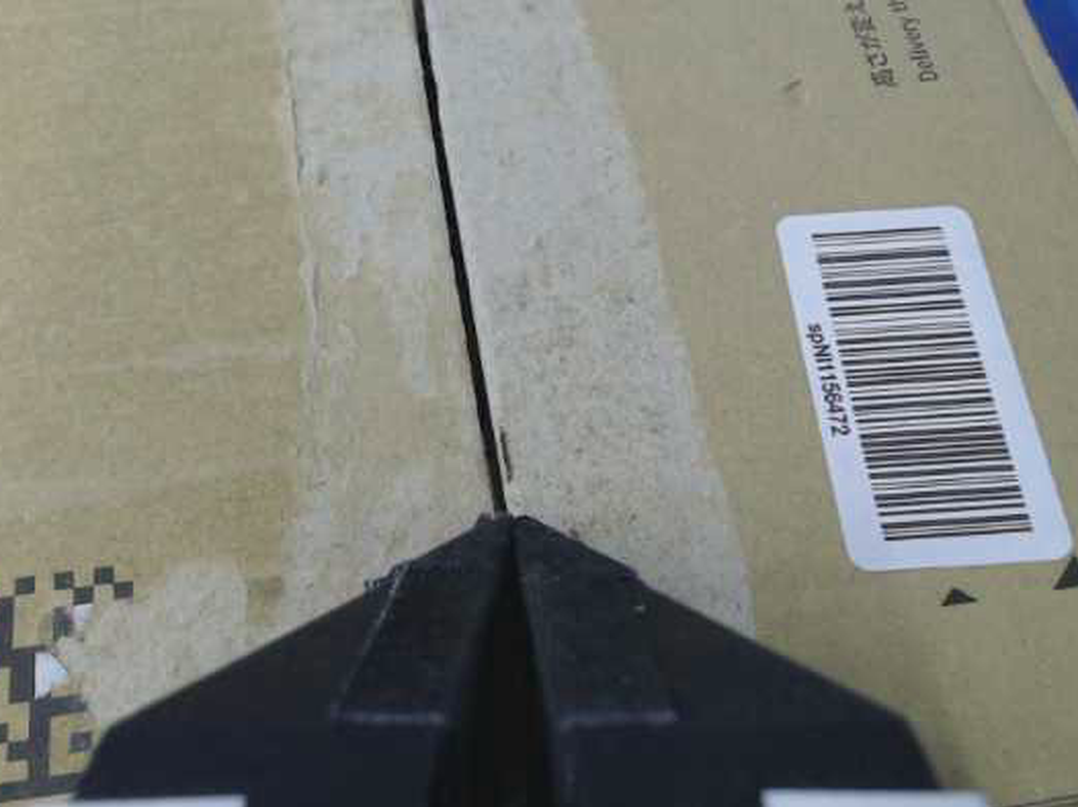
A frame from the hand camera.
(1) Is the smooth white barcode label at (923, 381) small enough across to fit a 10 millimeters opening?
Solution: no
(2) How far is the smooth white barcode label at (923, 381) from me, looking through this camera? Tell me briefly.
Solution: Its depth is about 181 millimeters.
